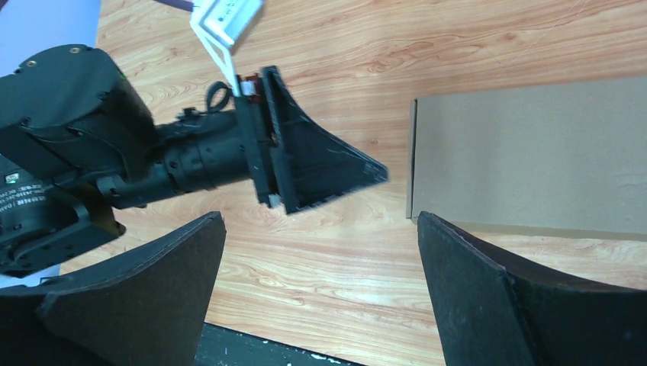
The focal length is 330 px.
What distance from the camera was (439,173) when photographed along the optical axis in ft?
1.102

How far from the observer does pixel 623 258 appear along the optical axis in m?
0.281

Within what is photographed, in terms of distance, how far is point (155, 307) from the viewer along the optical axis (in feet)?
0.292

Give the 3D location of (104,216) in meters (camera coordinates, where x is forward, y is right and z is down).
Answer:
(0.223, -0.148, 0.024)

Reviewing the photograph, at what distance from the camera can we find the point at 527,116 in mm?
306

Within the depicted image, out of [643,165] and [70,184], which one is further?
[643,165]

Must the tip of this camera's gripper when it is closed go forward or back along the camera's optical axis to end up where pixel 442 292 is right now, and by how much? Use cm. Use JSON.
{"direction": "back", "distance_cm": 3.3}

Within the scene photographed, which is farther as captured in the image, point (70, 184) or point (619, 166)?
point (619, 166)

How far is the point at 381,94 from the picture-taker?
0.408m

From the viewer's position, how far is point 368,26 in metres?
0.429

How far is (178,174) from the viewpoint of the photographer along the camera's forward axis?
0.740ft

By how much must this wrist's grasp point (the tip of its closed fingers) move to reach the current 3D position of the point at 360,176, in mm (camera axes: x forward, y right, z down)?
(97, 36, -21)

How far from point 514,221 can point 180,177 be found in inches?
11.28

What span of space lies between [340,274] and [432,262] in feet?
0.938

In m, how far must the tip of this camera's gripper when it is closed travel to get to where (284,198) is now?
0.075

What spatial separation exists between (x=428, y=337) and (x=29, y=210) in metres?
0.359

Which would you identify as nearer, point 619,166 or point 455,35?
point 619,166

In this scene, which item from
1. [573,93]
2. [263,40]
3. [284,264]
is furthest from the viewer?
[263,40]

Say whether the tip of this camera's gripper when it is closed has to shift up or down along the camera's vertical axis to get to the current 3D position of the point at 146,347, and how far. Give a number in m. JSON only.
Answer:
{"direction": "down", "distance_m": 0.026}

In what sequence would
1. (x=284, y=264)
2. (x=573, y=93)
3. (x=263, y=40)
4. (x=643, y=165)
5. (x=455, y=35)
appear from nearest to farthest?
(x=643, y=165), (x=573, y=93), (x=455, y=35), (x=284, y=264), (x=263, y=40)

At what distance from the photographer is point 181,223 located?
54.1 centimetres

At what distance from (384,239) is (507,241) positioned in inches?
4.94

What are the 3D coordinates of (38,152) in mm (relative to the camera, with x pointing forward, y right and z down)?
(172, -150, -15)

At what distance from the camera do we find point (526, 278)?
7.2 cm

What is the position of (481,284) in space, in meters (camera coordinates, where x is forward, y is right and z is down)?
(0.088, 0.044, 0.028)
